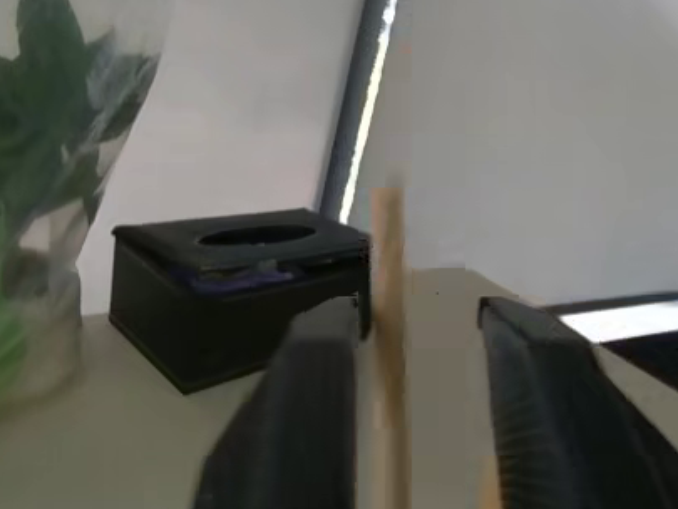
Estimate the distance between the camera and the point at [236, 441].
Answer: 6.9cm
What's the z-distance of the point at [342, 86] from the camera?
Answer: 90.2cm
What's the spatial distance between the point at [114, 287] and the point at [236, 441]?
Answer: 49.6cm
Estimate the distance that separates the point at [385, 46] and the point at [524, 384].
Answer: 87.6cm
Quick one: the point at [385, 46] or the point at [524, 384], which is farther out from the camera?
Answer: the point at [385, 46]
